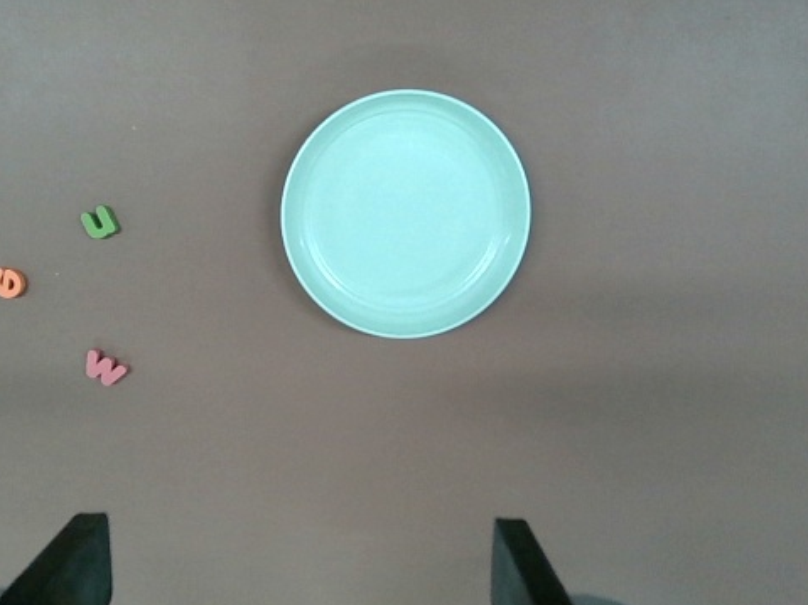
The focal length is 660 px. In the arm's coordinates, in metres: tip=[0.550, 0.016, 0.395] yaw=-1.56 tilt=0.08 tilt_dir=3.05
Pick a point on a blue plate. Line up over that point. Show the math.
Blue plate: at (407, 191)
Going straight down, the gripper lands at: (336, 274)
Error right in the image ≈ 0.060 m
Error up in the image ≈ 0.068 m
Image right, in the arm's axes = (cos(yaw), sin(yaw)) = (cos(-1.56), sin(-1.56)) = (0.011, -1.000)
Image up, in the arm's axes = (-sin(yaw), cos(yaw)) = (1.000, 0.011)
Move = error right · image right + error up · image up = 0.060 · (0.011, -1.000) + 0.068 · (1.000, 0.011) = (0.069, -0.059) m
Target = tip + move = (0.550, 0.016) + (0.069, -0.059) = (0.619, -0.043) m
Distance to move = √(0.069² + (-0.059)²) = 0.091 m
Lined up before the move (within 0.02 m)? 0.091 ≥ 0.02, so no
